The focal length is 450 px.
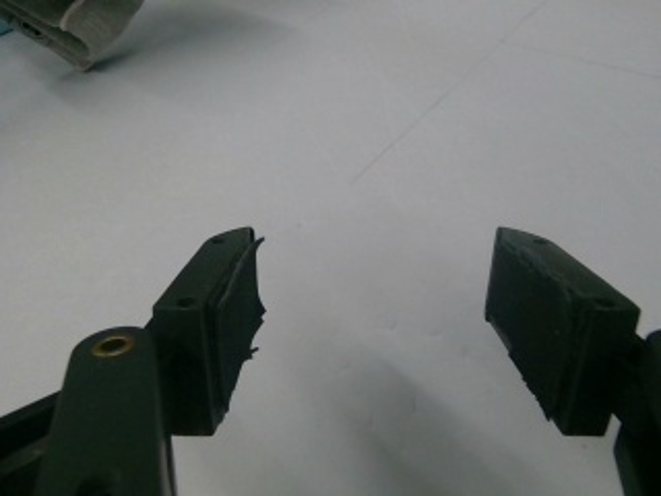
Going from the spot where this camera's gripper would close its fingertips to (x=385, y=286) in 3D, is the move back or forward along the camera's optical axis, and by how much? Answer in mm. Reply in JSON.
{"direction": "forward", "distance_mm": 41}

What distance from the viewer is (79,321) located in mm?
159

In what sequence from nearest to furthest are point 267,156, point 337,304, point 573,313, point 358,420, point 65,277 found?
point 573,313 → point 358,420 → point 337,304 → point 65,277 → point 267,156

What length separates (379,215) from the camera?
17.3cm

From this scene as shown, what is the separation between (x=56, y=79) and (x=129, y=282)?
7.18 inches

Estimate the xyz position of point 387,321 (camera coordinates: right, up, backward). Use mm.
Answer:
(18, -24, -145)

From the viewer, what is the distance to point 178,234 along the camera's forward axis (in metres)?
0.180

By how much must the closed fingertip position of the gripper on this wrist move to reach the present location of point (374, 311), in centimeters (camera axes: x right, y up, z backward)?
(0.4, -1.2, -3.5)

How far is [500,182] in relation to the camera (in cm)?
17.6

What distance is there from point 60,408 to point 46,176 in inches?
7.60

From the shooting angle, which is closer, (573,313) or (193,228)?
(573,313)

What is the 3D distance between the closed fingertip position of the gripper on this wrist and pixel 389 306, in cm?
3.8

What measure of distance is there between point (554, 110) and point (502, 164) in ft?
0.146

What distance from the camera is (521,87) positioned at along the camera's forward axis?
0.213 metres

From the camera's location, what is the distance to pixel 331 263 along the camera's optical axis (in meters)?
0.162

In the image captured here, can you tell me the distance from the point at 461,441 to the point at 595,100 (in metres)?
0.168

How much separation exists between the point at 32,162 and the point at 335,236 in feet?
0.538

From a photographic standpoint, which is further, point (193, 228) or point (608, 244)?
point (193, 228)

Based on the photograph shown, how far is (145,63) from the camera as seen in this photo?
10.76 inches

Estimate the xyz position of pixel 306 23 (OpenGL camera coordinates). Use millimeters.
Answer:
(-15, 141, -281)

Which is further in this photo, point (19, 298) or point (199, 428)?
point (19, 298)

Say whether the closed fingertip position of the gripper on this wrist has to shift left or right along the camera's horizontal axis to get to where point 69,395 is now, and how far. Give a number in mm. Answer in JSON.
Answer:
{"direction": "left", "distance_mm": 46}

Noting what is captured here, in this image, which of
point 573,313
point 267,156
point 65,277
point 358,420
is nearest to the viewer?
point 573,313

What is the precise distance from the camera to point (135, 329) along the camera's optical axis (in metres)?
0.074

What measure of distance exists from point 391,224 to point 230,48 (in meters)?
0.173

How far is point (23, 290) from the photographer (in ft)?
0.562

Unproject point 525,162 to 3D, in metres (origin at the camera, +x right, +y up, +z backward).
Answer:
(0.080, 0.035, -0.182)
